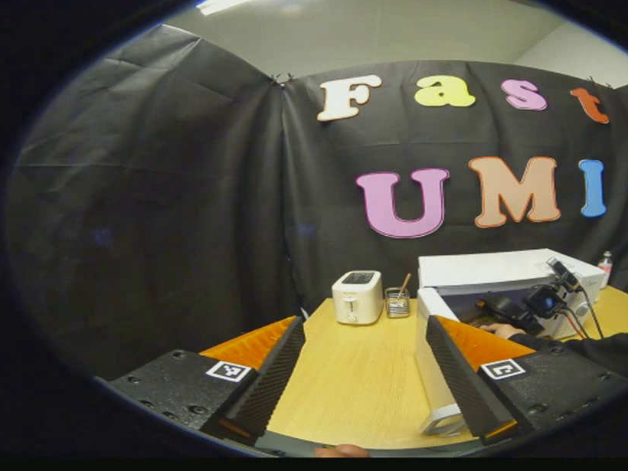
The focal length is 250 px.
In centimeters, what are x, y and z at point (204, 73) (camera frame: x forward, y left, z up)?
(57.7, 40.8, 58.9)

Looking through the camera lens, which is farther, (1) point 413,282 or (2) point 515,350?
(1) point 413,282

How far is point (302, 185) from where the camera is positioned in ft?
2.952

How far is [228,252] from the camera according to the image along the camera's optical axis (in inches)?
29.75

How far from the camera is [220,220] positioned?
2.403 ft

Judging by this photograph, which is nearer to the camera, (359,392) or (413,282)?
(359,392)

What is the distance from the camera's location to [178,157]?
59.0cm

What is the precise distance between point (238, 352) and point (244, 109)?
0.905m

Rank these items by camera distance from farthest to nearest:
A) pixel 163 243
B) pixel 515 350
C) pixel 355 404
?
pixel 163 243 > pixel 355 404 > pixel 515 350

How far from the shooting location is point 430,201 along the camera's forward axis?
28.84 inches

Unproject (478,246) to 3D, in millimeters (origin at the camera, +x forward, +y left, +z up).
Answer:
(696, -554, -45)

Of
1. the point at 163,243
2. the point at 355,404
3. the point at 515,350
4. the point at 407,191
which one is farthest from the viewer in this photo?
the point at 407,191

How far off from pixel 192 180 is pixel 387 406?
2.579 feet

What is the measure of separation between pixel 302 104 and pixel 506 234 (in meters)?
0.942

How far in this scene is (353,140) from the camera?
0.789 meters

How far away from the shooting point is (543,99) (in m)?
0.462

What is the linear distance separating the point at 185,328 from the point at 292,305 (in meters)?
0.493

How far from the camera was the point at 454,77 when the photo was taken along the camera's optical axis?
0.588 m

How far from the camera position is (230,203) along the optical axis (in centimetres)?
76.2

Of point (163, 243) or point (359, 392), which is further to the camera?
point (163, 243)

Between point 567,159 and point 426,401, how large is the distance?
99.4 cm

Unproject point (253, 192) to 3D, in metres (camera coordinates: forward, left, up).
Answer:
(0.837, 0.220, 0.168)
